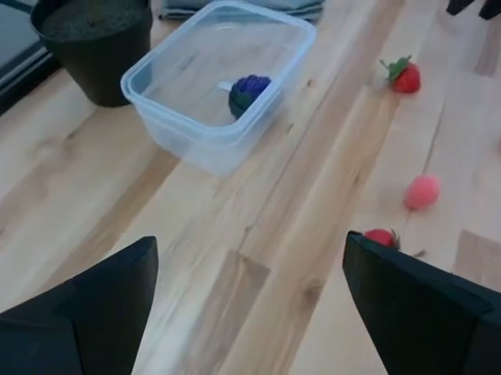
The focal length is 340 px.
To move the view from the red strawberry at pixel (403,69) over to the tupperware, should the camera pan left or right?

Left

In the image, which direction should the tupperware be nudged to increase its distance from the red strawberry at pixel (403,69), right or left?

Left

